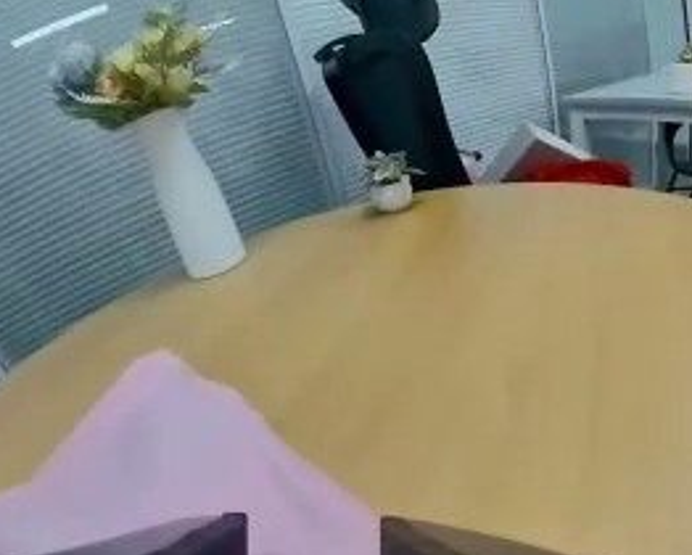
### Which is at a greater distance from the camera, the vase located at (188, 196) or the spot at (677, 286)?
The vase located at (188, 196)

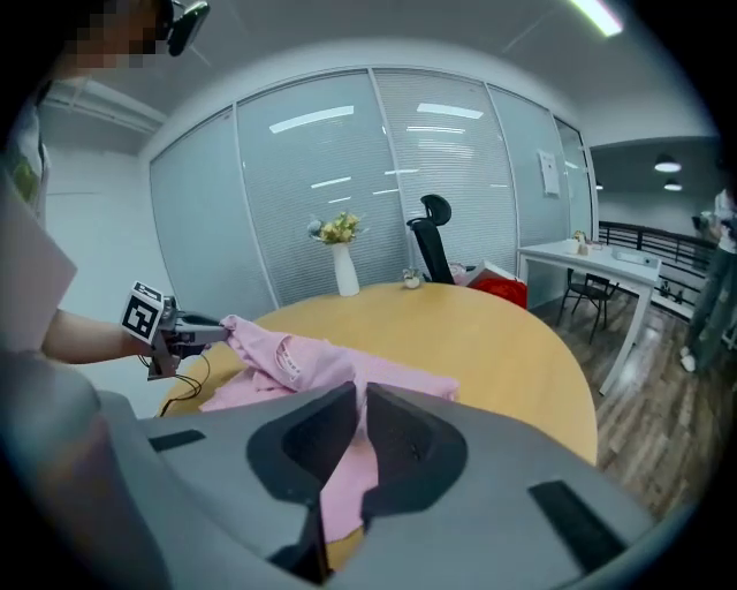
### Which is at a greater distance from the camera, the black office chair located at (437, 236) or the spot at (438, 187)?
The spot at (438, 187)

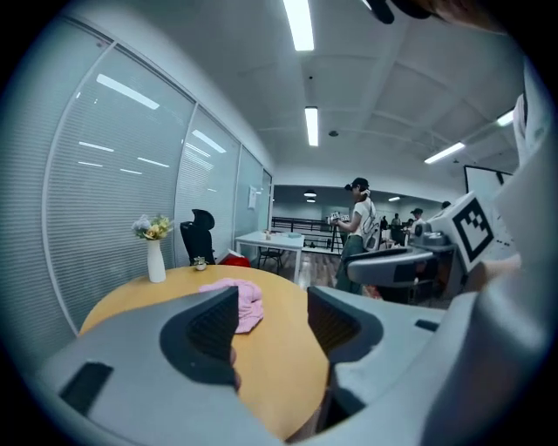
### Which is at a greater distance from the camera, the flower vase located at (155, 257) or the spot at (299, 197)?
The spot at (299, 197)

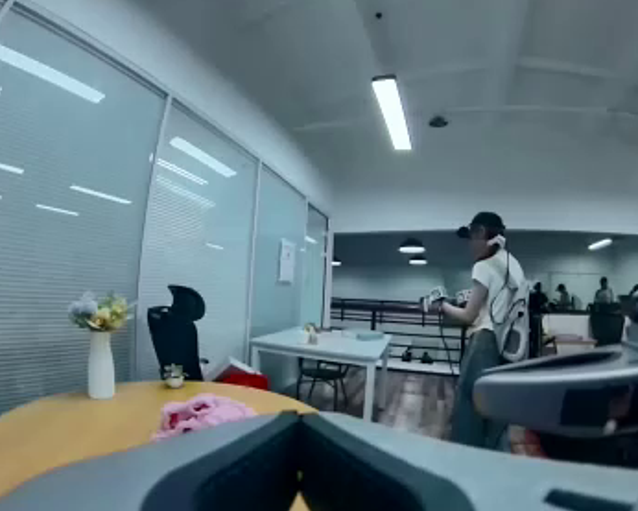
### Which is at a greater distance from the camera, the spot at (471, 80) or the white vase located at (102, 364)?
The spot at (471, 80)

